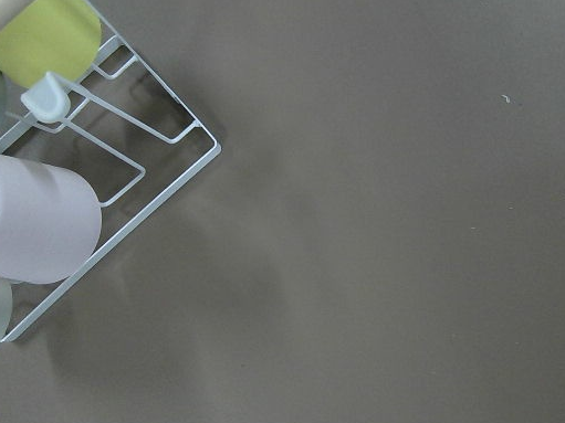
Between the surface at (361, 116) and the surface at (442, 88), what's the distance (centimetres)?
About 6.7 centimetres, straight-line.
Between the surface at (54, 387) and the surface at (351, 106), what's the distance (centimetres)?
About 31.6 centimetres, straight-line.
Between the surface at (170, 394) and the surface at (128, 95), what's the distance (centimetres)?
About 24.1 centimetres, straight-line.
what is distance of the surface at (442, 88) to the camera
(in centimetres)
The depth is 40.1 centimetres.
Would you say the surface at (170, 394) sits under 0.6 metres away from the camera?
yes
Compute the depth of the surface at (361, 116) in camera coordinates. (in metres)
The depth is 0.405 metres.
